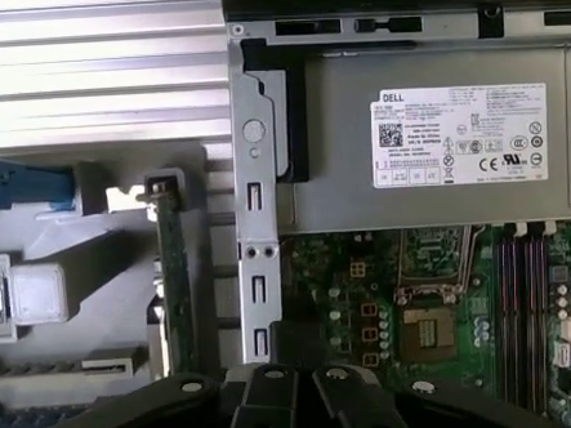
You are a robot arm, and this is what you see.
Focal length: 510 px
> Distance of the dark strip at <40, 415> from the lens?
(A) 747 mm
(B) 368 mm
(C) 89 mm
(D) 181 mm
(B)
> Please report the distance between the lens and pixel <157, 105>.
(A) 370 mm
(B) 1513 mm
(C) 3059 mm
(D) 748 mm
(A)
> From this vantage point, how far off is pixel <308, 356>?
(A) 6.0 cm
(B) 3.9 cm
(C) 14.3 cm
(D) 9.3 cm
(C)
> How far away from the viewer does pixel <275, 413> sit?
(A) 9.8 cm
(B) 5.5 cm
(A)
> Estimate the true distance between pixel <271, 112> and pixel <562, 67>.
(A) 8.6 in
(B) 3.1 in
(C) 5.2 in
(C)
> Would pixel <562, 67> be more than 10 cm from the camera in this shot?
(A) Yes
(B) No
(A)
